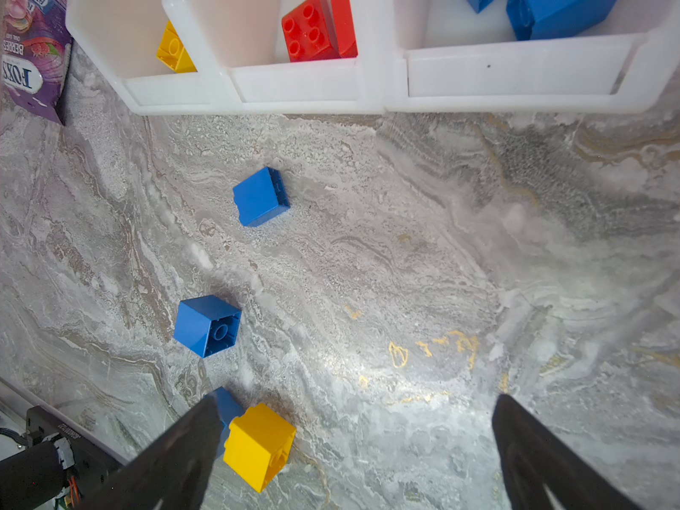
[request] With a left-right mirroring error, which side of the gripper would the blue brick at column 259, row 195 show up on in the camera image, right or left?
[reply] Right
[request] Which of the red lego at column 304, row 22 or the blue brick at column 259, row 195 leaves more empty space between itself and the top of the image?
[reply] The blue brick
